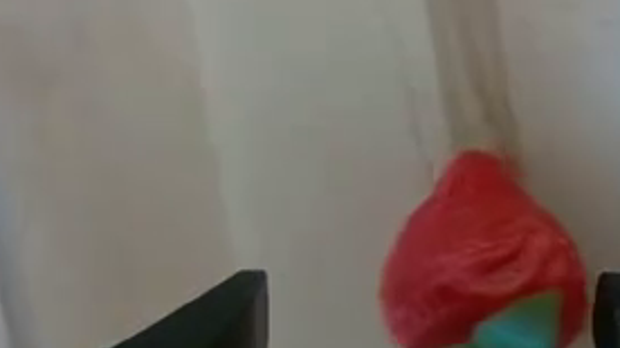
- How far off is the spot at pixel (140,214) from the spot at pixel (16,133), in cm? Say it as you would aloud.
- Three centimetres.
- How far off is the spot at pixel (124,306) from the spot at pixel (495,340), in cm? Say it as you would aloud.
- Eight centimetres.
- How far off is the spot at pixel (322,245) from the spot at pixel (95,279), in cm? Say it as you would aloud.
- Five centimetres.
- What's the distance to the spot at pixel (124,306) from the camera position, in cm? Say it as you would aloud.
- Fifteen centimetres.
